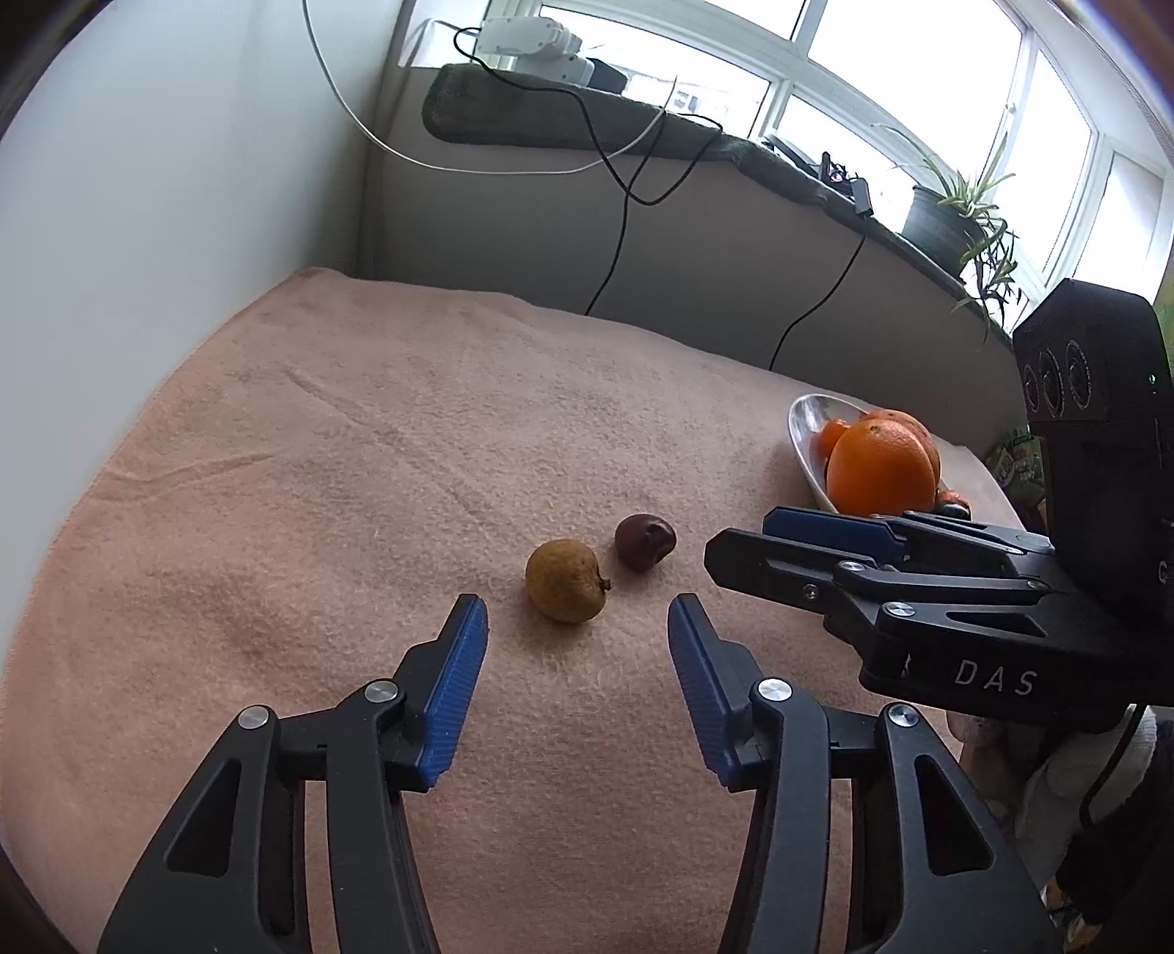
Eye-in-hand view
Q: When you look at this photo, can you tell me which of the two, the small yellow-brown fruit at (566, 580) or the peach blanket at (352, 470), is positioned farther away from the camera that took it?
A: The peach blanket
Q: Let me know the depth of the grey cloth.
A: 316 millimetres
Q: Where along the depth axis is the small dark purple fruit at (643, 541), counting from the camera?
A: 175 millimetres
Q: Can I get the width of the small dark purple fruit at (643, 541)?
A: 25 millimetres
